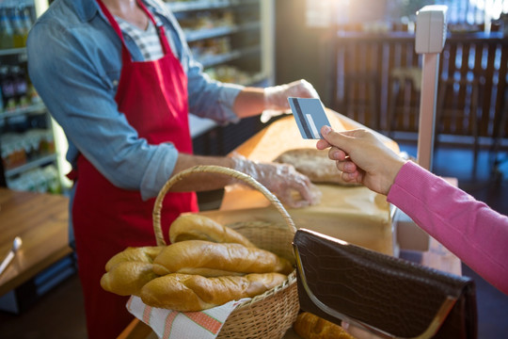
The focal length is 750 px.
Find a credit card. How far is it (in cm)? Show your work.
Location: (309, 116)
Edges: (298, 98), (321, 137)
Apparent size = √((321 - 298)² + (137 - 98)²) = 45 px
Real size ≈ 7.9 cm
Distance from the camera = focal length · real size / apparent size = 750 · 7.9 / 45 = 131.7 cm
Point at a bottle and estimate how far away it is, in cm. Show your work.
Location: (17, 28)
Edges: (13, 7), (21, 47)
Apparent size = √((21 - 13)² + (47 - 7)²) = 41 px
Real size ≈ 18.8 cm
Distance from the camera = focal length · real size / apparent size = 750 · 18.8 / 41 = 343.9 cm
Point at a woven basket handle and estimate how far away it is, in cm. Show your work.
Location: (214, 170)
Edges: (157, 197), (272, 193)
Apparent size = √((272 - 157)² + (197 - 193)²) = 115 px
Real size ≈ 21.0 cm
Distance from the camera = focal length · real size / apparent size = 750 · 21.0 / 115 = 137.0 cm
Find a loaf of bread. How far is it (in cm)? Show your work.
Location: (204, 290)
Edges: (140, 296), (285, 279)
Apparent size = √((285 - 140)² + (296 - 279)²) = 146 px
Real size ≈ 24.1 cm
Distance from the camera = focal length · real size / apparent size = 750 · 24.1 / 146 = 123.8 cm
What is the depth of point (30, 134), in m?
3.705
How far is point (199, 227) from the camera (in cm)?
141.3
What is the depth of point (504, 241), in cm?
108.8
